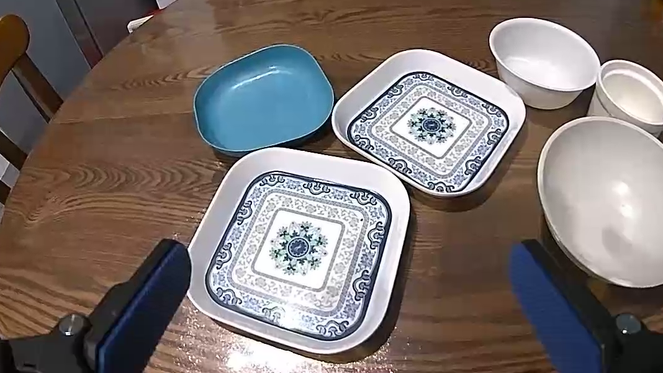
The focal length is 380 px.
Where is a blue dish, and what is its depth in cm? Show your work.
Pixel: (263, 98)
Edges: (197, 128), (328, 78)
Size in the image = sqrt((328 - 197)**2 + (128 - 78)**2) = 140 px
Physical size ~ 13.2 cm
Distance = focal length * physical size / size in the image = 380 * 13.2 / 140 = 35.8 cm
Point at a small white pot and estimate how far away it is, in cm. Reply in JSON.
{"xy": [635, 98], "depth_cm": 27.1}
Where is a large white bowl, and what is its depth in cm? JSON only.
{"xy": [617, 201], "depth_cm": 24.5}
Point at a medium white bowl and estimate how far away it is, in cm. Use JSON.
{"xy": [542, 61], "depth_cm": 35.4}
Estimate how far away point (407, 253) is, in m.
0.248
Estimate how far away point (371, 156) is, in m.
0.281
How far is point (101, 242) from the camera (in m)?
0.261
